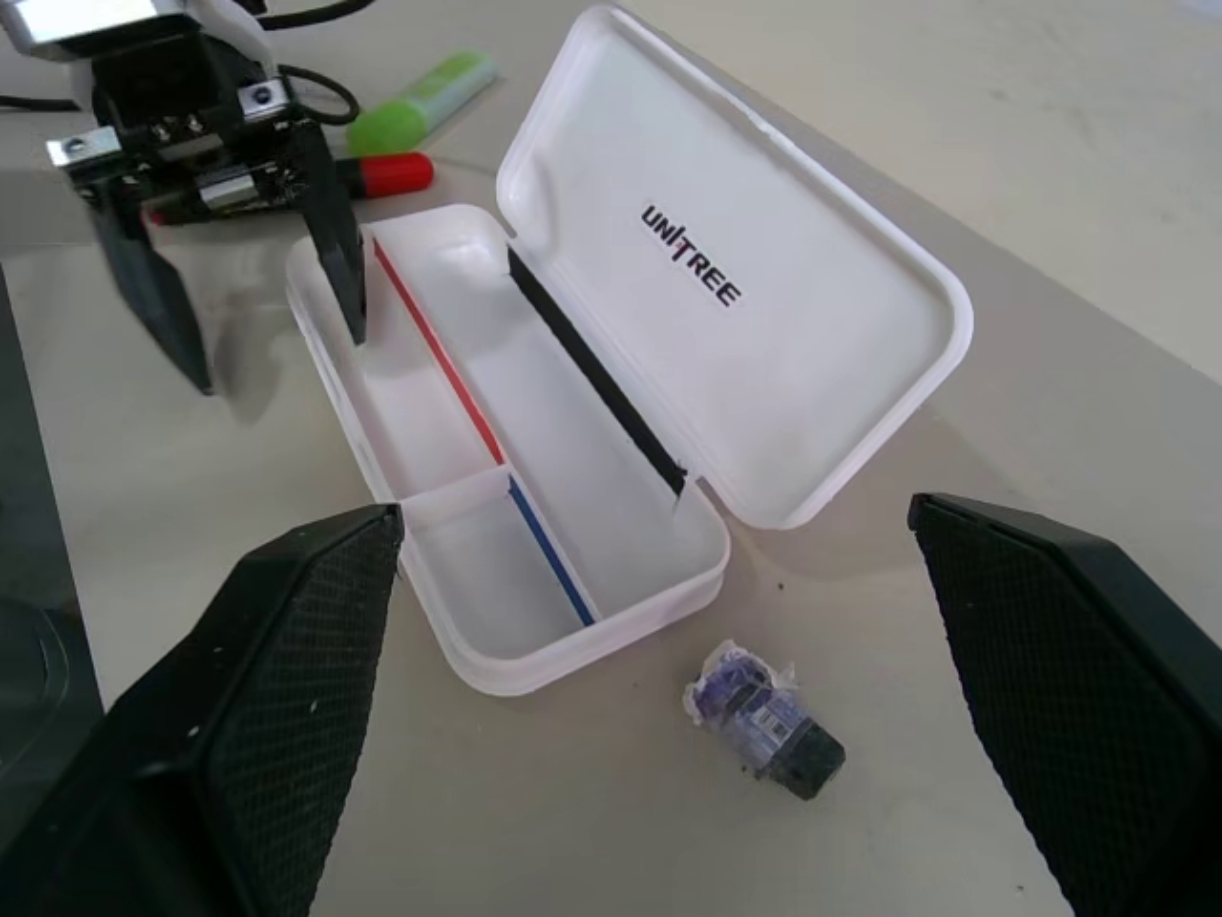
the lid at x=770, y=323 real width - 9.1 cm
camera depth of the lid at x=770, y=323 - 22.3 cm
